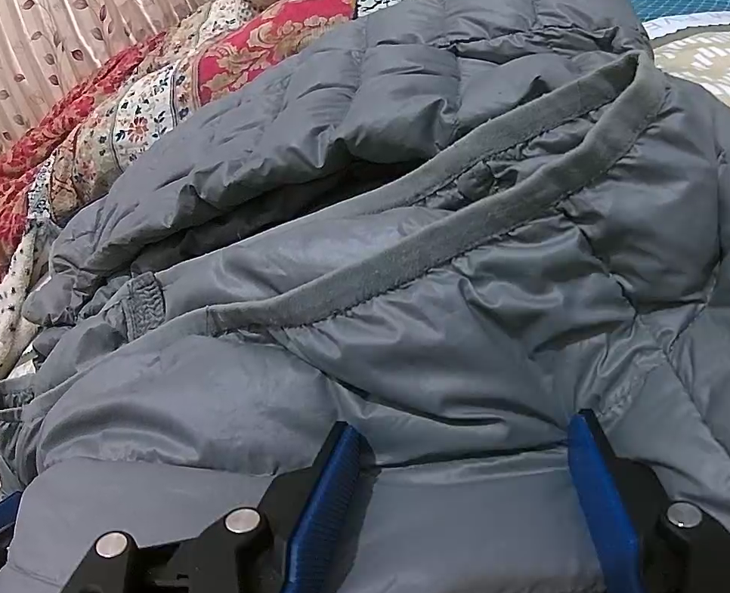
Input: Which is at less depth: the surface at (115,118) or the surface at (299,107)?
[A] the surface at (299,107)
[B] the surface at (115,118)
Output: A
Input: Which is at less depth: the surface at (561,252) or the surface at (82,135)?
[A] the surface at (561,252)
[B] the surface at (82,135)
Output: A
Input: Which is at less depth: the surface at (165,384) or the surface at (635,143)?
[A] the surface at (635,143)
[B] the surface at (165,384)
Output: A
